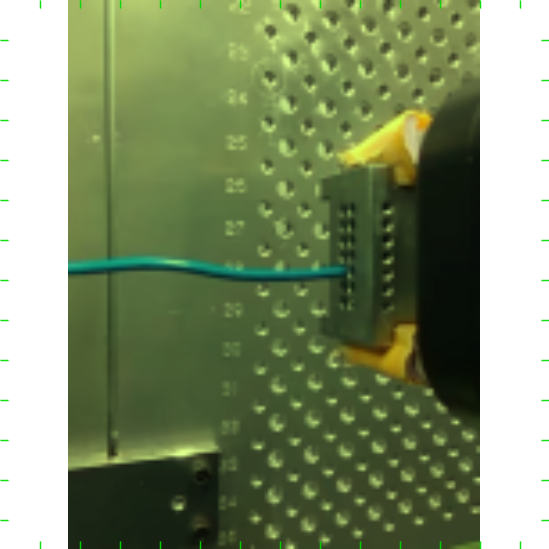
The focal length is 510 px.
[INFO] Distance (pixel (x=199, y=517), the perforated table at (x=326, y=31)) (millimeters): 243
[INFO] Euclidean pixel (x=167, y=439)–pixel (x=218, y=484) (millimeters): 34
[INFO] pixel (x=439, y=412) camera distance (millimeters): 298
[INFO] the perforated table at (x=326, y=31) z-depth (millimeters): 245
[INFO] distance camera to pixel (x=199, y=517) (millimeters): 258
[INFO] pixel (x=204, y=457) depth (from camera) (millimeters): 253
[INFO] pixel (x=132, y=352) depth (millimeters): 240
